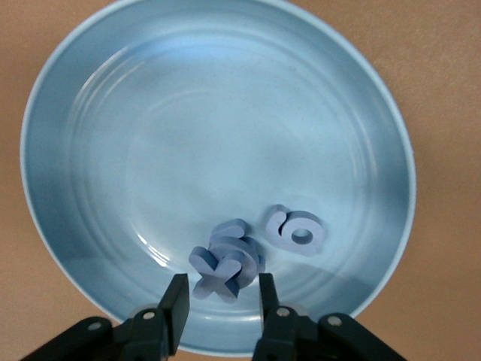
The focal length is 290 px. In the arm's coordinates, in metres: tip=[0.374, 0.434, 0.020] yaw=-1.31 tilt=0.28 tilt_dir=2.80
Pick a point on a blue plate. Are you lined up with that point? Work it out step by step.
Blue plate: at (181, 116)
Going straight down, the gripper lands at: (223, 287)
Offset right in the picture ≈ -0.023 m
Offset up in the picture ≈ 0.092 m
Picture right, in the arm's axes = (cos(yaw), sin(yaw)) = (cos(-1.31), sin(-1.31)) = (0.258, -0.966)
Picture up, in the arm's axes = (-sin(yaw), cos(yaw)) = (0.966, 0.258)
Move = offset right × picture right + offset up × picture up = -0.023 × (0.258, -0.966) + 0.092 × (0.966, 0.258) = (0.083, 0.046) m
Goal = tip + move = (0.374, 0.434) + (0.083, 0.046) = (0.457, 0.480) m
Length of the move = √(0.083² + 0.046²) = 0.095 m
Lined up (within 0.02 m)? 0.095 ≥ 0.02, so no
